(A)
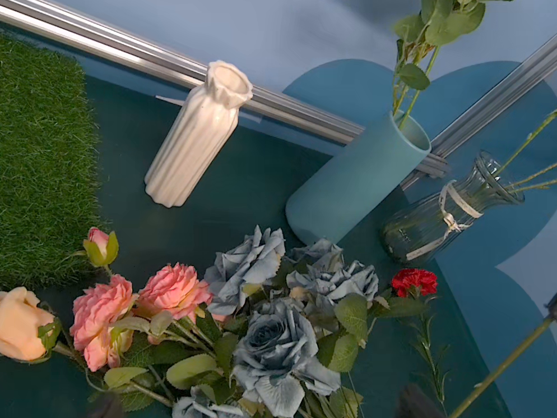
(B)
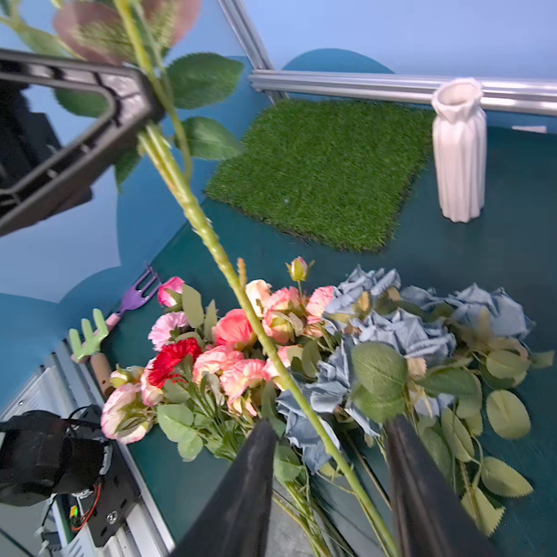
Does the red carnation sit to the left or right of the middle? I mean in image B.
left
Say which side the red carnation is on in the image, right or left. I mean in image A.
right
